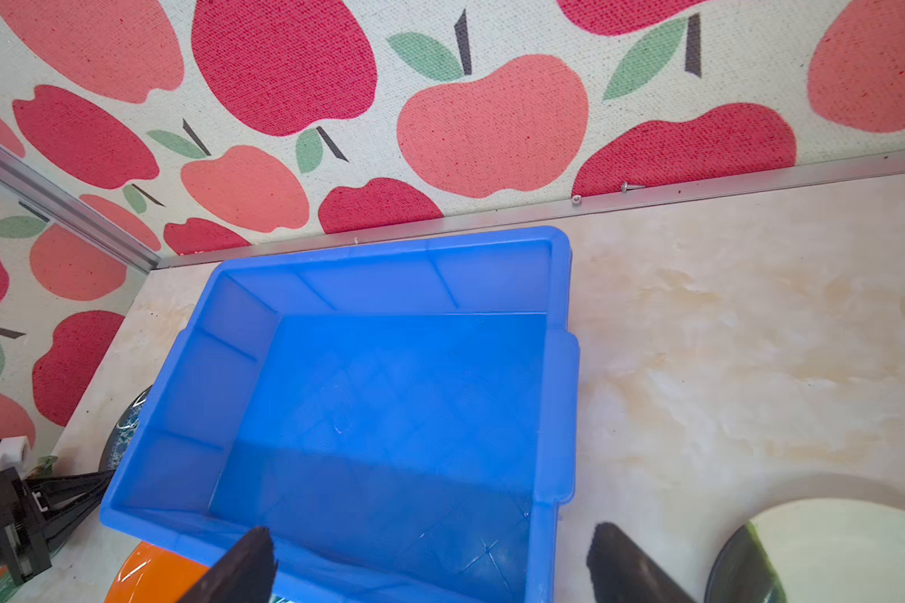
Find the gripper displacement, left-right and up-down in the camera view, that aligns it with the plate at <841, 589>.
right by 8.8 inches, down by 4.8 inches
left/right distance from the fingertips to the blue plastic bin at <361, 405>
left by 2.4 inches
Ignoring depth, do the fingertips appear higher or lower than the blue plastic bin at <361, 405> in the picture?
lower
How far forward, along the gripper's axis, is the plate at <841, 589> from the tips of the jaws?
2.4 inches
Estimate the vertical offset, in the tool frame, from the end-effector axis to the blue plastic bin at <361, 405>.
down by 5.5 inches
